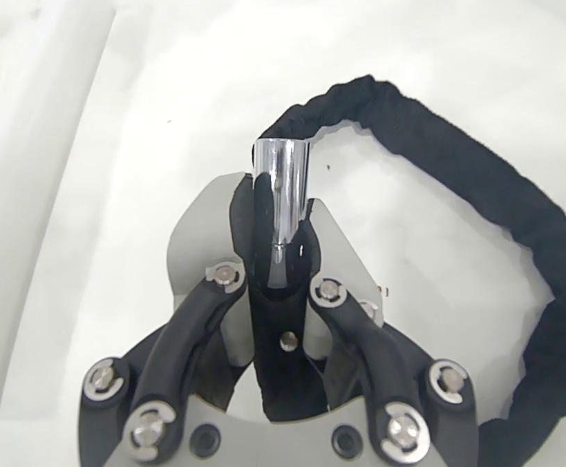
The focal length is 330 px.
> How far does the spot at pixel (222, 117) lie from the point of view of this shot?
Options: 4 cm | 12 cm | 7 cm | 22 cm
22 cm
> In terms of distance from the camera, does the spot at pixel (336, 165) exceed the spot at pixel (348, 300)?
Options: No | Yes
Yes
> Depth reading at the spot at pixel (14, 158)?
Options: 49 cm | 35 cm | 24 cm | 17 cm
17 cm
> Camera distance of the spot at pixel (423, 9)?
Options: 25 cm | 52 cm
25 cm
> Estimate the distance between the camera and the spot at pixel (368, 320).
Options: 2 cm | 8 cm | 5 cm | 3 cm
8 cm
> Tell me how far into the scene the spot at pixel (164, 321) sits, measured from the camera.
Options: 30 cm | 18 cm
18 cm
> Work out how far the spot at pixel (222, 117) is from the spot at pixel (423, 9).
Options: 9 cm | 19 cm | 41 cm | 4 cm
19 cm
